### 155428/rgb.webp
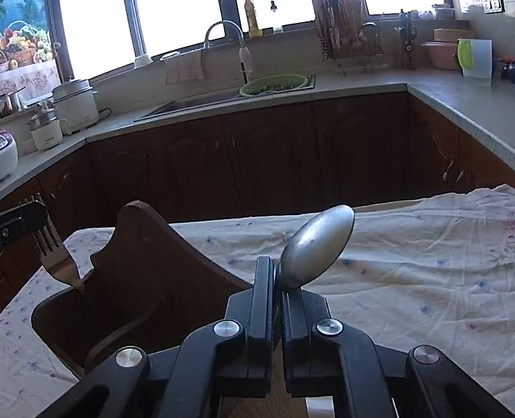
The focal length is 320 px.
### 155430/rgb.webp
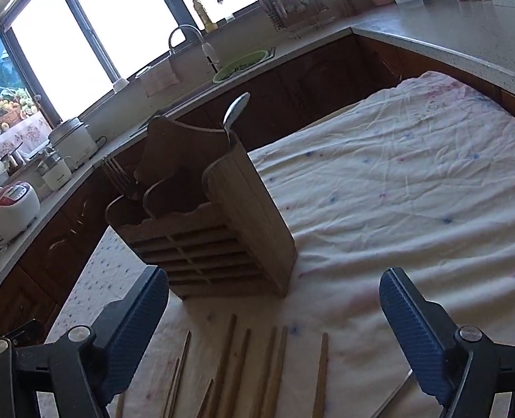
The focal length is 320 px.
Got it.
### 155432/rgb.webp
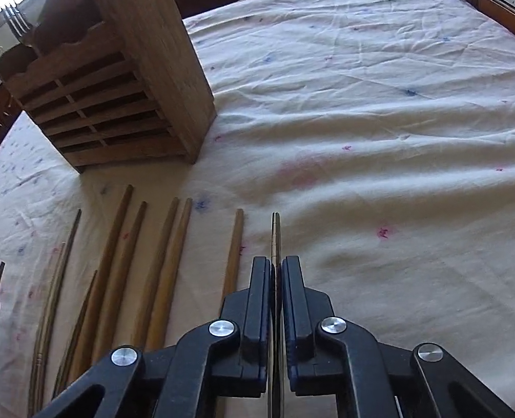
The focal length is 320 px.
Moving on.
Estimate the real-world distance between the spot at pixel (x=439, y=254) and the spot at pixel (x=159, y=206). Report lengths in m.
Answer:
0.17 meters
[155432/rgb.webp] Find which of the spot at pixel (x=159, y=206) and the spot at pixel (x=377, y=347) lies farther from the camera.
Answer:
the spot at pixel (x=159, y=206)
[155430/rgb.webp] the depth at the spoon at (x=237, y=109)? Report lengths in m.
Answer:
0.25 meters
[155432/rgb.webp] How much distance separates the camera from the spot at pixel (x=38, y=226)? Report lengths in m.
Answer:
0.24 meters
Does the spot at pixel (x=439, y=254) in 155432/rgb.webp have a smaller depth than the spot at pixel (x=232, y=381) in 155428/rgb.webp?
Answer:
no
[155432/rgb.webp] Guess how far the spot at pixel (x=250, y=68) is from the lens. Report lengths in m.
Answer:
0.28 meters
